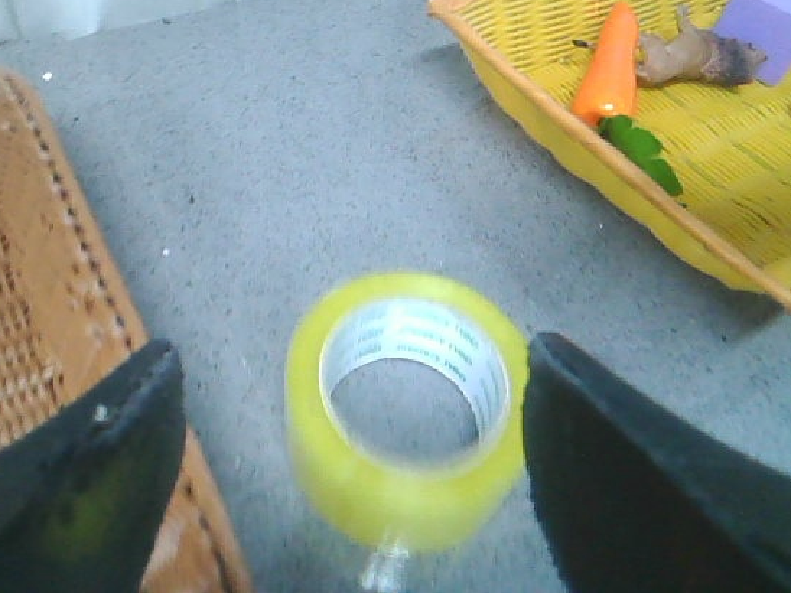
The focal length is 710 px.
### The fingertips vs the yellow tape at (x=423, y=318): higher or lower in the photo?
lower

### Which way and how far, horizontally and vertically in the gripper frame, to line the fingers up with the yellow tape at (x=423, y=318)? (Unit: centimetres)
3.8 centimetres to the right, 9.3 centimetres down

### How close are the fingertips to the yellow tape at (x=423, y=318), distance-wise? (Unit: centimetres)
22.9 centimetres

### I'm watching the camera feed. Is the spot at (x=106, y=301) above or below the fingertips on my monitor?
above

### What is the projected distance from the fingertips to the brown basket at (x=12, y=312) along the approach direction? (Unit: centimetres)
21.8 centimetres

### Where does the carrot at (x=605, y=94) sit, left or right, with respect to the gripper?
right

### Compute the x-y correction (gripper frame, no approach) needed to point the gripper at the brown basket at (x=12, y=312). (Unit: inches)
6.4 inches to the left, 3.7 inches down

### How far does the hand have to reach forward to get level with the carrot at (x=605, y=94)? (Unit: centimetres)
35.6 centimetres

